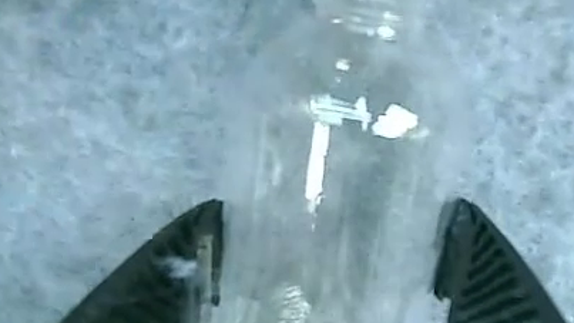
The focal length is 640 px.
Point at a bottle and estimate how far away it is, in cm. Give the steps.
Location: (332, 209)
Edge pixels: (226, 183), (437, 207)
Size in the image = sqrt((437 - 226)^2 + (207 - 183)^2) = 212 px
Actual size ≈ 4.5 cm
Distance from the camera = focal length * actual size / size in the image = 640 * 4.5 / 212 = 13.6 cm
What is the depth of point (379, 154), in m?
0.13
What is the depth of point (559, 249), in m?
0.14
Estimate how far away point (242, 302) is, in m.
0.14
